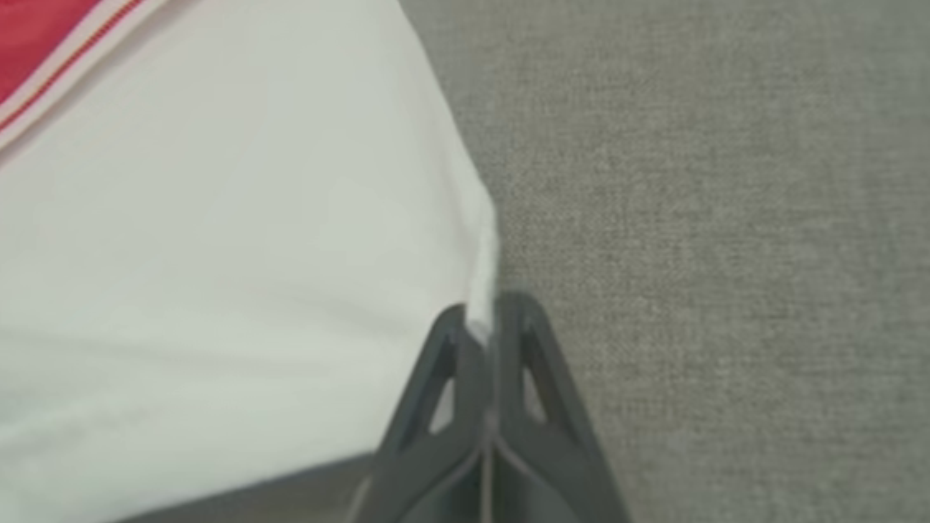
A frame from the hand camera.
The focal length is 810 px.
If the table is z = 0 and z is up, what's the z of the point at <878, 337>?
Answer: 0 mm
